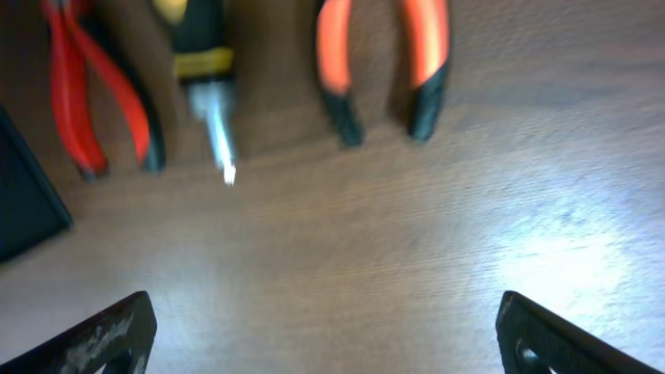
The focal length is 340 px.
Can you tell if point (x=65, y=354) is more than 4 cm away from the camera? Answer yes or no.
yes

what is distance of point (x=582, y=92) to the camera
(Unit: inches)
5.7 in

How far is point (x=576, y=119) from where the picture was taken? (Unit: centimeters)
14.8 cm

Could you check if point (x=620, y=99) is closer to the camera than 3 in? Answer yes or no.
no

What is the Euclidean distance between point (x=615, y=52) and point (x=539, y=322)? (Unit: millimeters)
127 mm

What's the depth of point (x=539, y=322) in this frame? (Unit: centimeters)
7.7 cm

